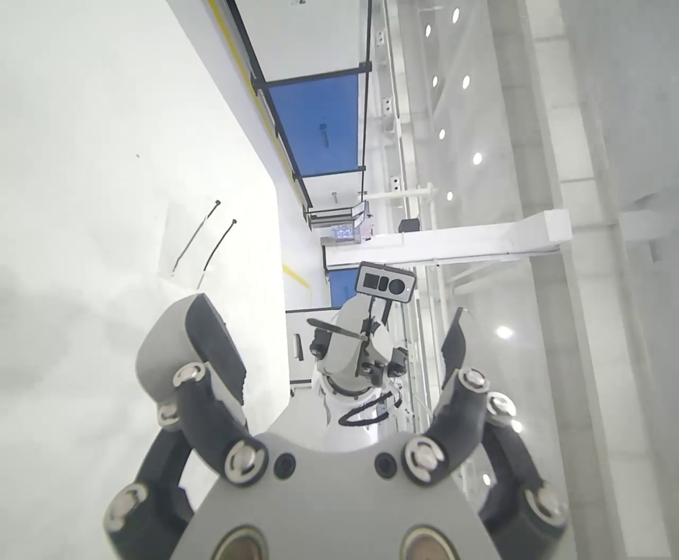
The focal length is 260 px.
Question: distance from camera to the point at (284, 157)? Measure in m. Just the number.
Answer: 2.738

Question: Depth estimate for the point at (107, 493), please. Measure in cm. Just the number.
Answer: 16.6

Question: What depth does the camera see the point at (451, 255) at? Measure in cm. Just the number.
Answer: 358.2

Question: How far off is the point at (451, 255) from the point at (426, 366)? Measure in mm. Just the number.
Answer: 2682

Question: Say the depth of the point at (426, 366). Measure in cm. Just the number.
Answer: 518.6

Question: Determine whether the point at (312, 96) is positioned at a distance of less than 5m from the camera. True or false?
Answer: true

